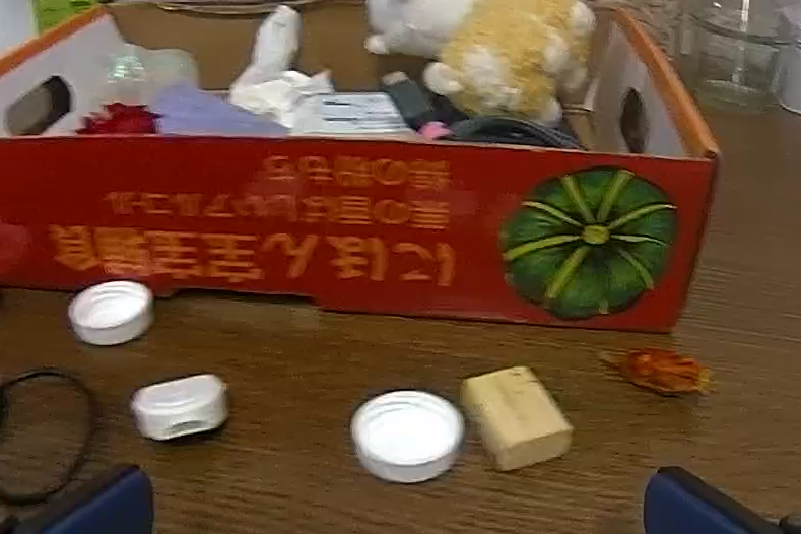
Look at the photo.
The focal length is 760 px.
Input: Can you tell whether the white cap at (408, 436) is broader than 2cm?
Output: Yes
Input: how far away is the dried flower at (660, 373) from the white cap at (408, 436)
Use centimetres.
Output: 8.5cm
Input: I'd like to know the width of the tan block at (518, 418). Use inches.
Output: 1.0in
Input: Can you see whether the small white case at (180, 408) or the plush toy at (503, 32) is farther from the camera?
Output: The plush toy
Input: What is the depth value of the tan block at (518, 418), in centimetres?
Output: 21.6cm
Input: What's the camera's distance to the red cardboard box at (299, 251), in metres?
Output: 0.264m
